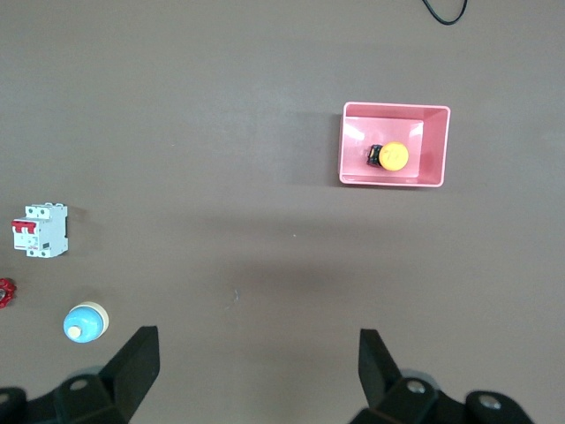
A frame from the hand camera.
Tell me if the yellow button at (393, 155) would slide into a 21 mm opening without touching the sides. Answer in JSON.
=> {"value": false}
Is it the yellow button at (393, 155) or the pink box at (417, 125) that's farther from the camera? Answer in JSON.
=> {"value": "pink box"}
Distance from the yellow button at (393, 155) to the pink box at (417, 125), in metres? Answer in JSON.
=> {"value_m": 0.115}
